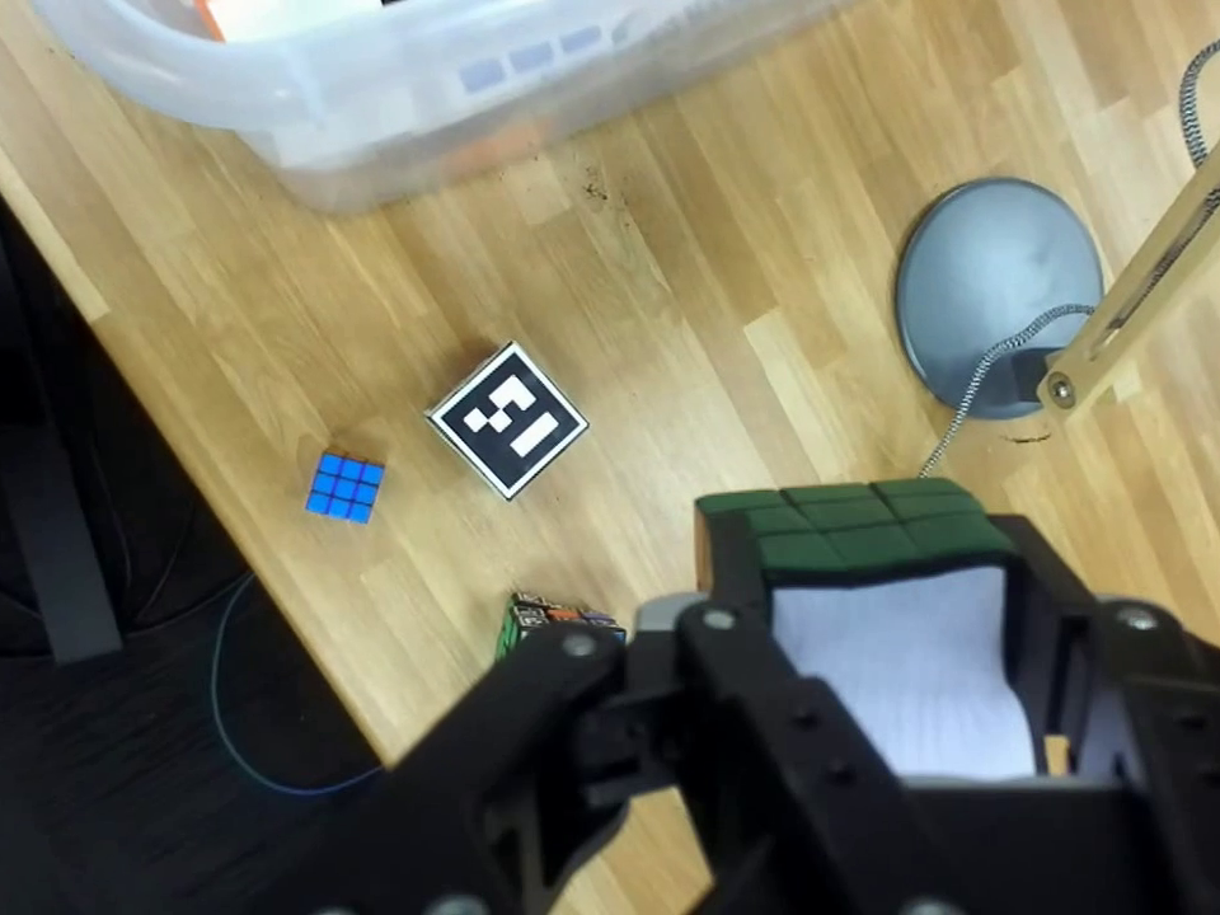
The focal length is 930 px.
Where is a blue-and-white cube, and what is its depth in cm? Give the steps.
Location: (346, 484)
Endpoints: (337, 518), (353, 458)
Size in pixels = √((353 - 337)² + (518 - 458)²) = 62 px
Physical size ≈ 3.0 cm
Depth = focal length × physical size / size in pixels = 930 × 3.0 / 62 = 45.0 cm
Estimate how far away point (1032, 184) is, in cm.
57.6
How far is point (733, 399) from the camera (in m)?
0.539
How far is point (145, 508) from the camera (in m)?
1.101
